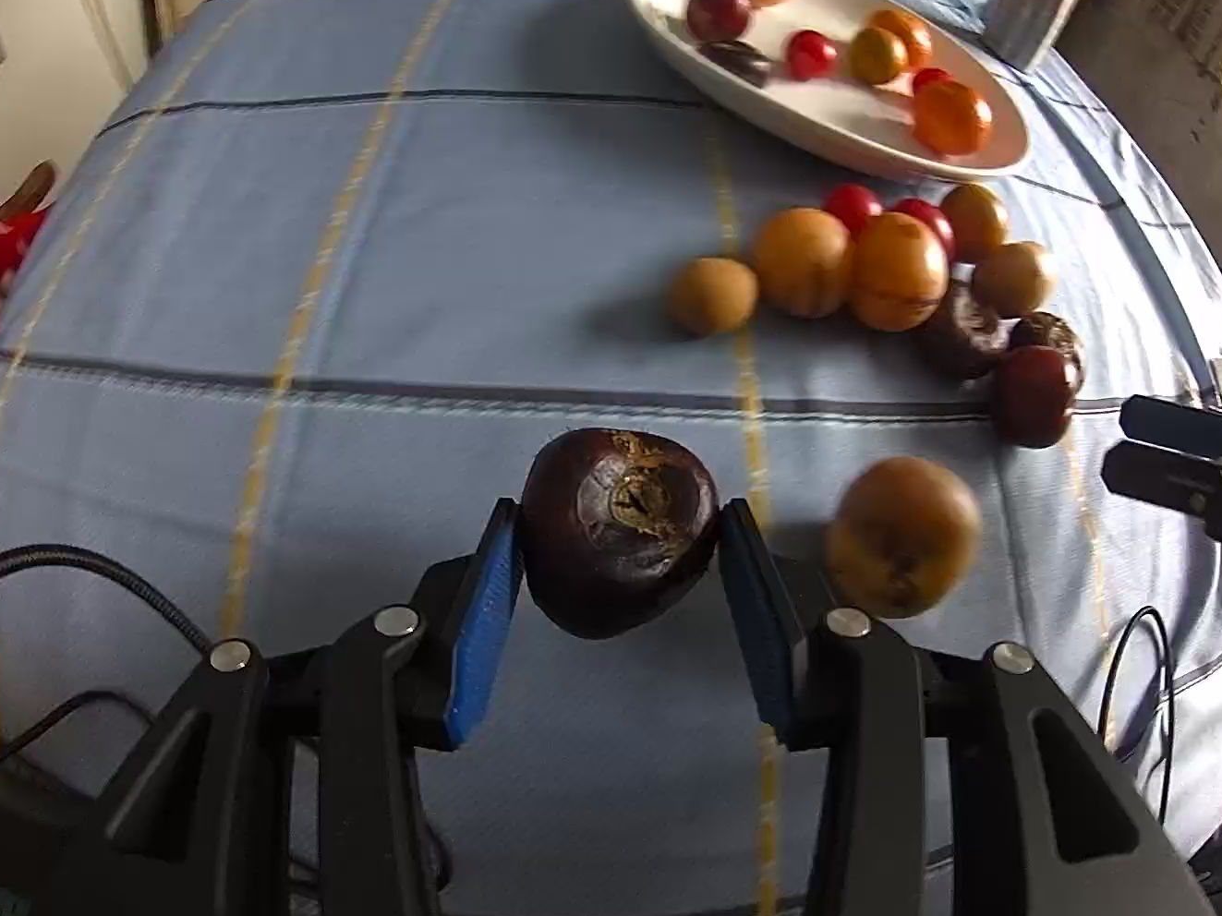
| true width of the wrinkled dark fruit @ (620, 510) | 0.039 m |
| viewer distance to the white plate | 0.274 m |
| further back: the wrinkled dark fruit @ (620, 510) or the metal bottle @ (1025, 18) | The metal bottle |
